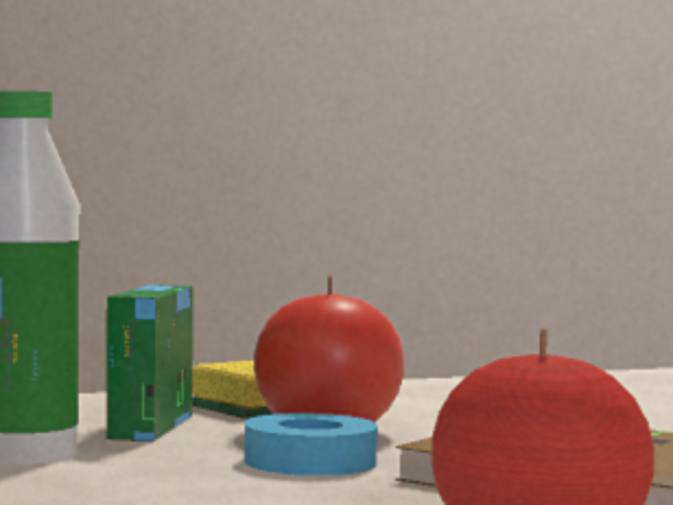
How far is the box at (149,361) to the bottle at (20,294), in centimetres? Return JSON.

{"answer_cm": 9.7}

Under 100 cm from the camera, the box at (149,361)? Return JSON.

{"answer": true}

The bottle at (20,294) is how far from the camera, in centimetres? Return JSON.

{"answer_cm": 73.7}

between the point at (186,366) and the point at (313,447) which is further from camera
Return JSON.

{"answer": "point at (186,366)"}

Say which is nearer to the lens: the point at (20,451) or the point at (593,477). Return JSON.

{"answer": "point at (593,477)"}

